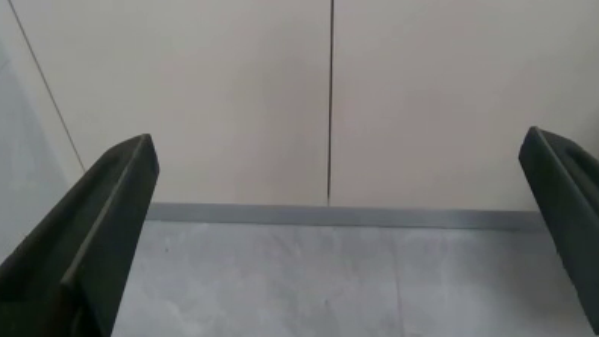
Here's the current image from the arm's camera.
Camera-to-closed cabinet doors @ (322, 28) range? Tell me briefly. The depth of the closed cabinet doors @ (322, 28) is 63.2 cm.
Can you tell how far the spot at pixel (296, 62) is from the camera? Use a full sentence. Looking through the camera, the spot at pixel (296, 62) is about 67.2 cm away.
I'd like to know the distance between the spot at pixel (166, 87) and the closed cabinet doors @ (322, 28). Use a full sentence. distance from the spot at pixel (166, 87) to the closed cabinet doors @ (322, 28) is roughly 24.4 cm
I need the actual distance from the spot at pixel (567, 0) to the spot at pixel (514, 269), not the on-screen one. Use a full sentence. A straight line from the spot at pixel (567, 0) to the spot at pixel (514, 269) would be 52.8 cm long.
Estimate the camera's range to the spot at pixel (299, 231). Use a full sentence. The spot at pixel (299, 231) has a depth from the camera of 101.1 cm.
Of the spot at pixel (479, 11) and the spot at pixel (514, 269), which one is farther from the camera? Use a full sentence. Checking the spot at pixel (514, 269) against the spot at pixel (479, 11), the farther from the camera turns out to be the spot at pixel (514, 269).
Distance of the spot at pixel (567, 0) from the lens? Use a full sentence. The camera depth at the spot at pixel (567, 0) is 58.6 cm.
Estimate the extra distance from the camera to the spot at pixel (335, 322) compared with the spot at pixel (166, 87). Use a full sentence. The spot at pixel (335, 322) sits deeper in the scene than the spot at pixel (166, 87), by 15.6 cm.
